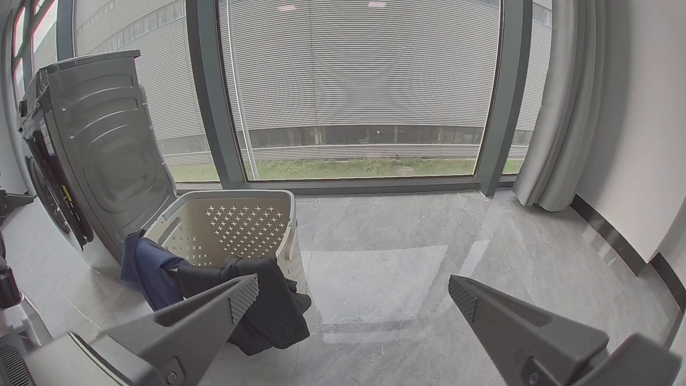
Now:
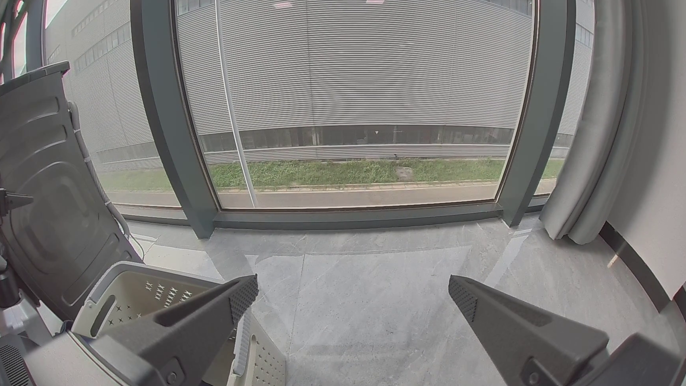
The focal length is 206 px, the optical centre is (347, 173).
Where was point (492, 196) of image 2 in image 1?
[472, 172]
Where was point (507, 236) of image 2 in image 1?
[484, 203]
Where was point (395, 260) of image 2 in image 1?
[389, 214]
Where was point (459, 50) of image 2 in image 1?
[436, 55]
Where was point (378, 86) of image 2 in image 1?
[374, 83]
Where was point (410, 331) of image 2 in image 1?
[400, 260]
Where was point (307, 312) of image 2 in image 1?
[322, 247]
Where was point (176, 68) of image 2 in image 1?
[220, 65]
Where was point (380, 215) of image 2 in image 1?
[377, 184]
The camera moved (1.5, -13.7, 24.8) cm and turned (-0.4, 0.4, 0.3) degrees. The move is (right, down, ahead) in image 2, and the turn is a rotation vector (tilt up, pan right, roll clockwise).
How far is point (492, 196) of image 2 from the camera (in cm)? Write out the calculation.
Match in image 1: (472, 172)
Lens distortion: too large to triangulate
Depth ≈ 94.9 cm
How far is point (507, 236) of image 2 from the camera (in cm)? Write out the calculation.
Match in image 1: (484, 203)
Lens distortion: too large to triangulate
Depth ≈ 78.9 cm
